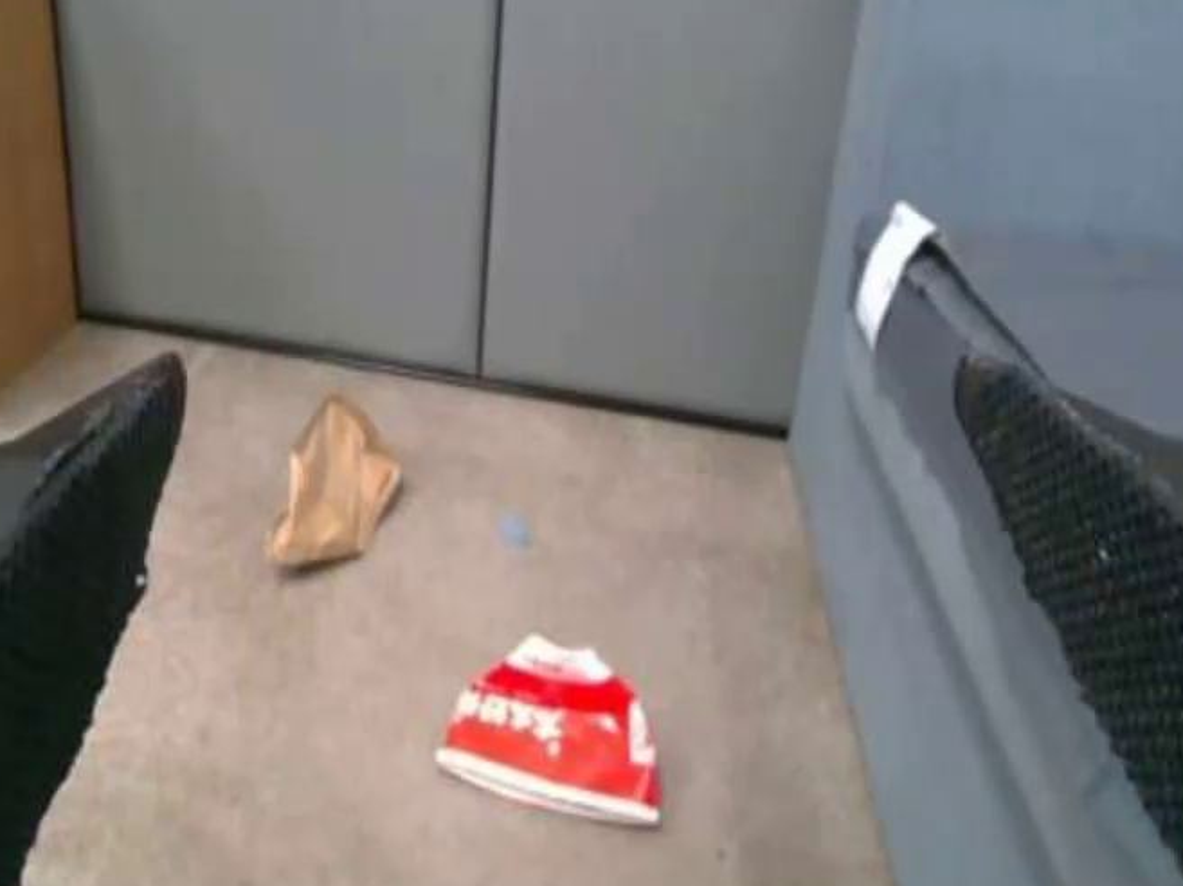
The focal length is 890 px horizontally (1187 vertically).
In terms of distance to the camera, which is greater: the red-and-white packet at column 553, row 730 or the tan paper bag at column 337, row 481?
The tan paper bag.

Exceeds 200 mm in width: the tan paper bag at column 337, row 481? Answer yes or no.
No.

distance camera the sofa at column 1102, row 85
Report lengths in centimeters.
Around 83 cm.

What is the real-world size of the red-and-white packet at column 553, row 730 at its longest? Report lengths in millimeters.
Around 160 mm.

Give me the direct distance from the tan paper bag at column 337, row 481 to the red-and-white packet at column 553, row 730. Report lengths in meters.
Around 0.35 m.

